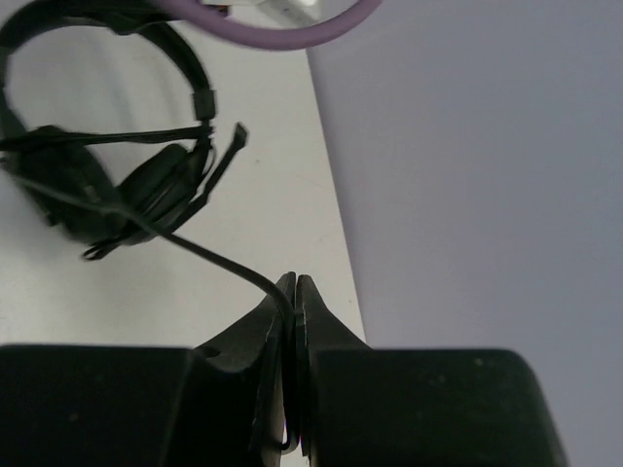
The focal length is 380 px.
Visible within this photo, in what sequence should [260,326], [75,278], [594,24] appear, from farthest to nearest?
1. [594,24]
2. [75,278]
3. [260,326]

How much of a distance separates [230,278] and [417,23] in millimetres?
447

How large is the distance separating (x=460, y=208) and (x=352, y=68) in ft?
0.942

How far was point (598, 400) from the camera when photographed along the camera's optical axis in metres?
0.504

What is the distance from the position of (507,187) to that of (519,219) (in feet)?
0.153

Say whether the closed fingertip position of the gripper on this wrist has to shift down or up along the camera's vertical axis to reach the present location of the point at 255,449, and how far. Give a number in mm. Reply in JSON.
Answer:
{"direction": "down", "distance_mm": 20}

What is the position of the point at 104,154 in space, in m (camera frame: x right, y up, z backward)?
(-0.218, 0.090, -0.399)

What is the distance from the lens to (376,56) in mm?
594

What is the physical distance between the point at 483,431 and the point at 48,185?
1.009 feet

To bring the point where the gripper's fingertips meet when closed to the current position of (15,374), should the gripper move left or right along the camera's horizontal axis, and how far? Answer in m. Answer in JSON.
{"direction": "left", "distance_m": 0.019}

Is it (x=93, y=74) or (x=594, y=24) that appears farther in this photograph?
(x=594, y=24)

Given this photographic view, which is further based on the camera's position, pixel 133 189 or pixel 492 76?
pixel 492 76

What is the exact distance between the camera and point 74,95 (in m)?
0.381

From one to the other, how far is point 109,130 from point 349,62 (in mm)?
395

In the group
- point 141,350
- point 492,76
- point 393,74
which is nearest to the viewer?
point 141,350

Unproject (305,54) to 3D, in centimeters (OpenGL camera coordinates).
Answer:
(-1.2, 32.0, -65.9)

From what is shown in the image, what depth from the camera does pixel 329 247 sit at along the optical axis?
2.171 feet

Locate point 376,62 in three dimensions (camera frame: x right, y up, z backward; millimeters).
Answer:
(101, 278, -596)

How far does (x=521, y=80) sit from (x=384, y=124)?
20.0cm

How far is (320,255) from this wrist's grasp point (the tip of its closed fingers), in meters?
0.493

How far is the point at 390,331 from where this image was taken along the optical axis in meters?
0.689

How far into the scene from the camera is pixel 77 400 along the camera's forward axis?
0.031 metres

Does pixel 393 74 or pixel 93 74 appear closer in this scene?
pixel 93 74

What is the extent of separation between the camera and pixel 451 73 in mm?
531

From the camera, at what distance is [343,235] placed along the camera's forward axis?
693 millimetres

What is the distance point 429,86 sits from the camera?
0.553 metres

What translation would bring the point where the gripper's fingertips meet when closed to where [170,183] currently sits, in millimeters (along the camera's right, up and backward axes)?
(-106, 61, -154)
